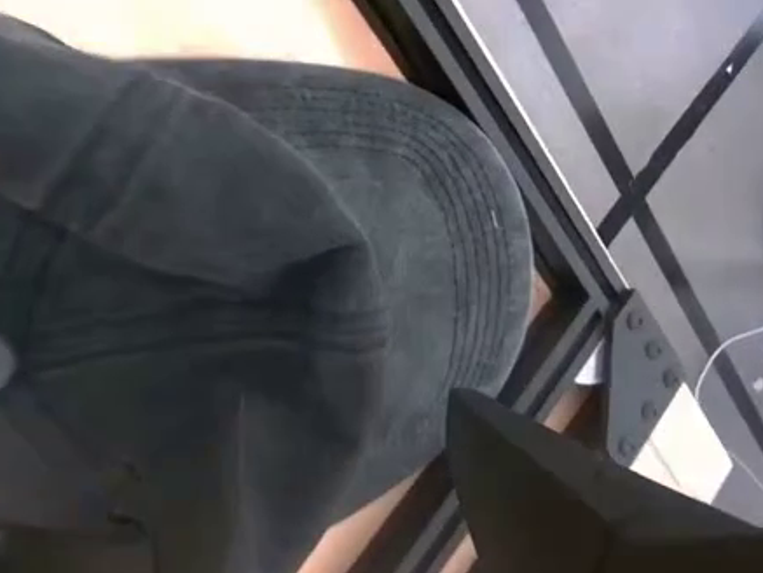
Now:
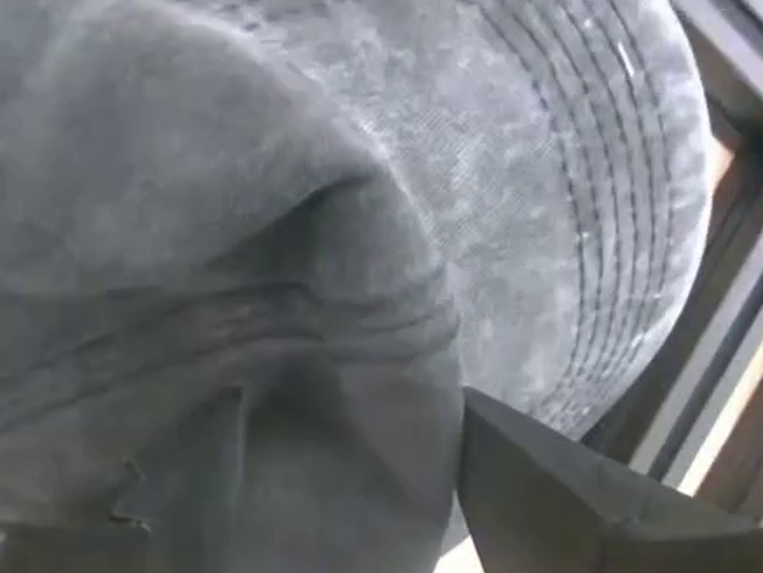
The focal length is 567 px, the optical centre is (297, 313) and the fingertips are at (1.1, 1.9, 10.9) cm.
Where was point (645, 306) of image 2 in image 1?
[486, 367]
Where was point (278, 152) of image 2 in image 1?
[318, 223]
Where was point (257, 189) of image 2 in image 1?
[303, 239]
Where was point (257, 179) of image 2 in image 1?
[305, 234]
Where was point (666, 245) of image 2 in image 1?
[503, 331]
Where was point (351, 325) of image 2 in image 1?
[325, 329]
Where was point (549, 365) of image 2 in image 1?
[428, 391]
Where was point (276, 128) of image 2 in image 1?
[320, 210]
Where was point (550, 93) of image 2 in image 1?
[453, 227]
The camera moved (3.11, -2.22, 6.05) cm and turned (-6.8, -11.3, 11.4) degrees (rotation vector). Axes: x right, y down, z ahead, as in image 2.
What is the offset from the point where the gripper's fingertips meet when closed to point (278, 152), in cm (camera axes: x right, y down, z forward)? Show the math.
Match in image 1: (318, 223)
Lens distortion: small
With the camera's turn undone = (318, 223) rotated by (6.8, 11.3, -11.4) degrees = (407, 135)
Shift in x = 407 - 278 = 129 px
Pixels from centre = 407 - 297 = 110 px
Depth = (focal length * move right - pixels from centre * move ahead) / shift = (567 * 3.11 - 110 * 6.05) / 129 = (1763.37 - 665.5) / 129 = 1097.87 / 129 = 8.5 cm
Right of the camera = (x - centre x) * depth / focal length = (278 - 297) * 8.5 / 567 = -0.3 cm
Down from the camera = (y - centre y) * depth / focal length = (152 - 313) * 8.5 / 567 = -2.4 cm
From the fingertips = (right, down, depth) - fingertips = (-0.3, -2.4, 8.5) - (1.1, 1.9, 10.9) = (-1.4, -4.3, -2.4) cm
Would the fingertips close on that exact spot? no
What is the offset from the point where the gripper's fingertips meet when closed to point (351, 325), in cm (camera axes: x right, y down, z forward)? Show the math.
Match in image 1: (325, 329)
Lens distortion: small
With the camera's turn undone = (325, 329) rotated by (6.8, 11.3, -11.4) degrees = (435, 244)
Shift in x = 435 - 351 = 84 px
Pixels from centre = 435 - 297 = 138 px
Depth = (focal length * move right - pixels from centre * move ahead) / shift = (567 * 3.11 - 138 * 6.05) / 84 = (1763.37 - 834.9) / 84 = 928.47 / 84 = 11.1 cm
Right of the camera = (x - centre x) * depth / focal length = (351 - 297) * 11.1 / 567 = 1.1 cm
Down from the camera = (y - centre y) * depth / focal length = (325 - 313) * 11.1 / 567 = 0.2 cm
From the fingertips = (right, down, depth) - fingertips = (1.1, 0.2, 11.1) - (1.1, 1.9, 10.9) = (0.0, -1.7, 0.2) cm
Would the fingertips close on that exact spot? maybe
